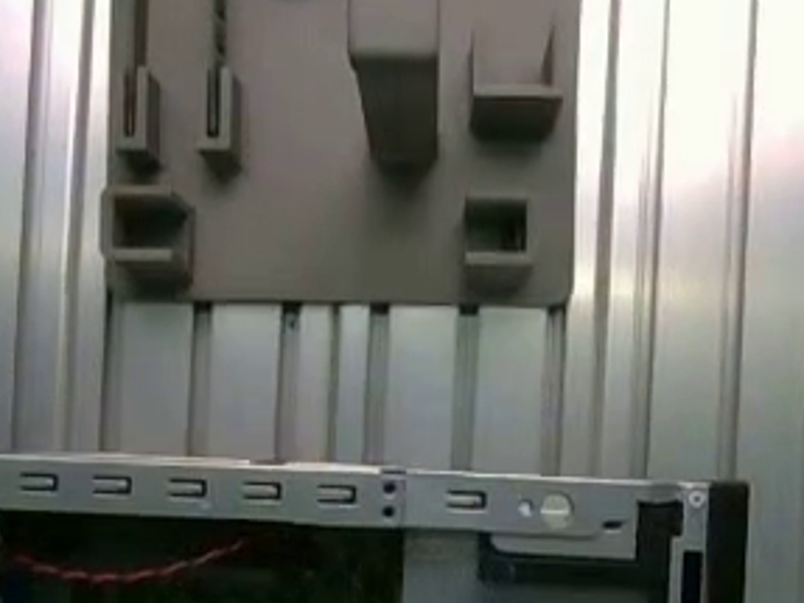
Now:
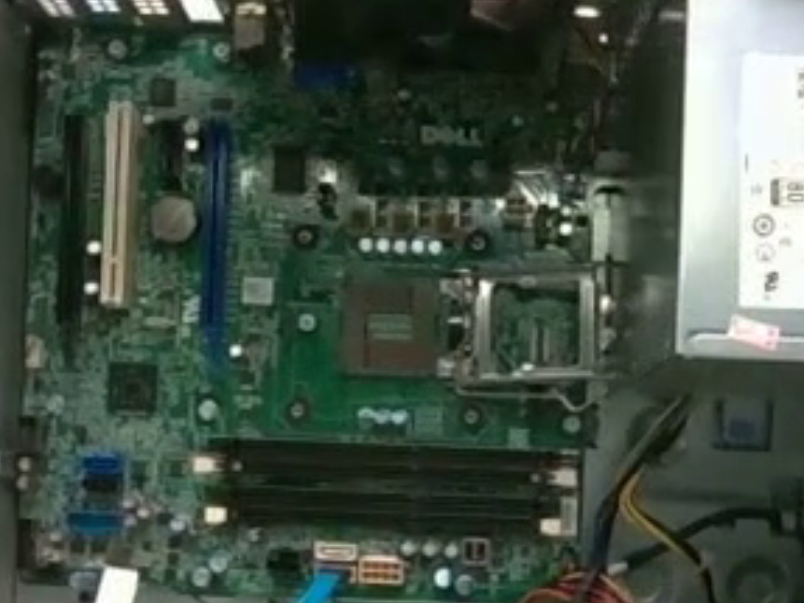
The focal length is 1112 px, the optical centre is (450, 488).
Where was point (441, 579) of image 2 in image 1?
out of view
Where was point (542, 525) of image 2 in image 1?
out of view
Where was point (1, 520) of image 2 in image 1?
out of view
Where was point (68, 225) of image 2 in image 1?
out of view
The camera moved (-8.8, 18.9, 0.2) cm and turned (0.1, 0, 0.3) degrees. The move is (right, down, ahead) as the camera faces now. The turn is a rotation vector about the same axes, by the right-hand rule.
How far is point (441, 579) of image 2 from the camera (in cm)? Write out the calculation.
In image 1: out of view, so can't triangulate
Depth by eye ≈ 47.0 cm
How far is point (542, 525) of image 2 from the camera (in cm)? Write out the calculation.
In image 1: out of view, so can't triangulate
Depth by eye ≈ 45.7 cm
